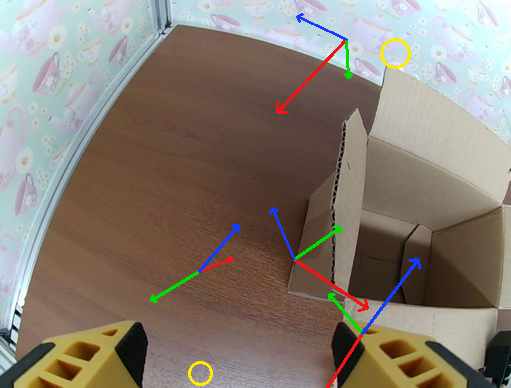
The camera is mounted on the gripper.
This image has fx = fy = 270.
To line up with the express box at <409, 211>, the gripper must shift right.
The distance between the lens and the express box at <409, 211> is 0.32m.
